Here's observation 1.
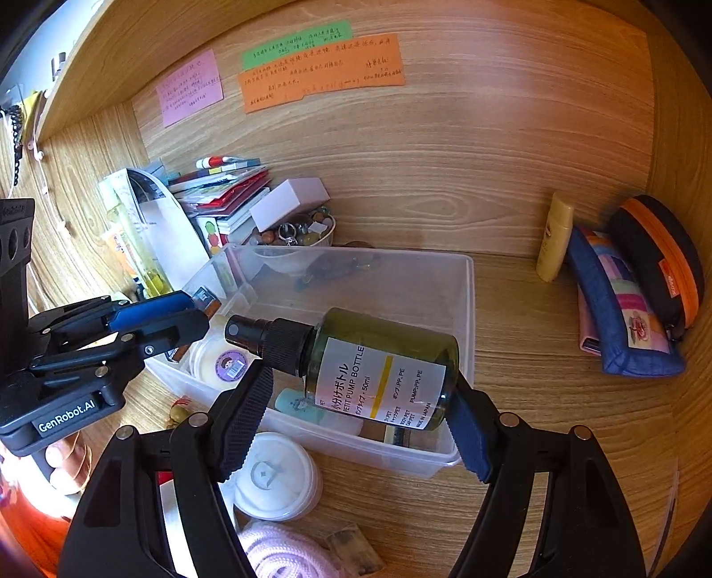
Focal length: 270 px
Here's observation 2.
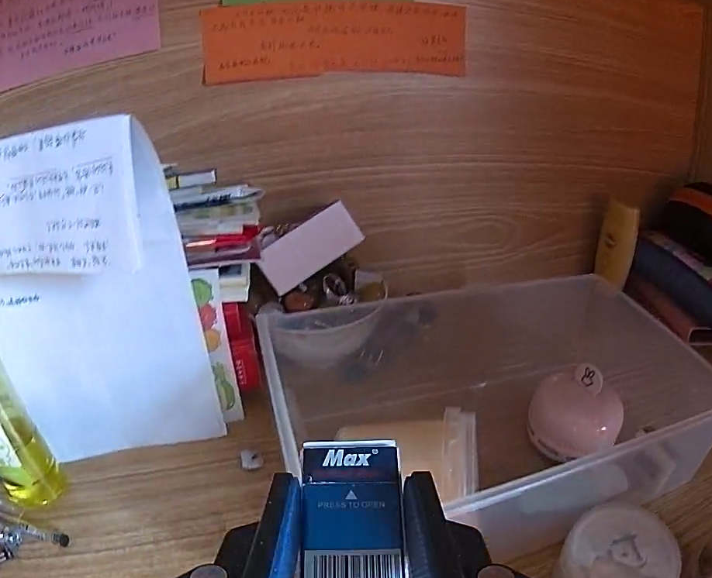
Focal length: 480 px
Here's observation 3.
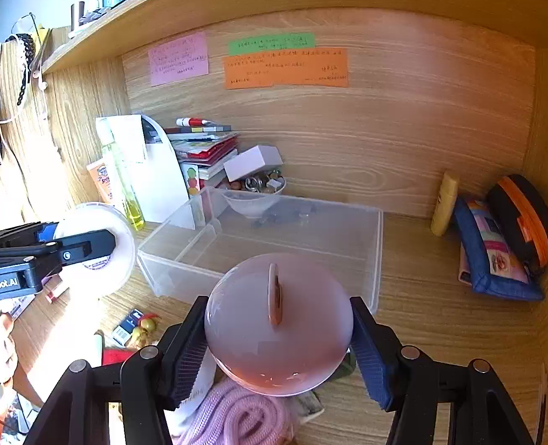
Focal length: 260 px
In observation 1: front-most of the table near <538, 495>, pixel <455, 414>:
Pixel <455, 414>
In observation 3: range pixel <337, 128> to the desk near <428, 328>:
32 centimetres
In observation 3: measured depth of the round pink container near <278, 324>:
8 centimetres
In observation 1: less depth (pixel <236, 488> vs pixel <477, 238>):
Pixel <236, 488>
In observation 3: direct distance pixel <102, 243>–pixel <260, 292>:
12 centimetres
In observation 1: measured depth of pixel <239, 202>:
29 centimetres
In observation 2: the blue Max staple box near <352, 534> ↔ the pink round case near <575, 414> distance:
20 centimetres
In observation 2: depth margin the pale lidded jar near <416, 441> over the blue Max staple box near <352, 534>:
10 centimetres
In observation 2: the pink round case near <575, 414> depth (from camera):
25 centimetres
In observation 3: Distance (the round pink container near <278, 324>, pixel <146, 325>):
23 centimetres
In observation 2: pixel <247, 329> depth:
30 centimetres
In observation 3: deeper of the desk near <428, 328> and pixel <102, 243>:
The desk near <428, 328>
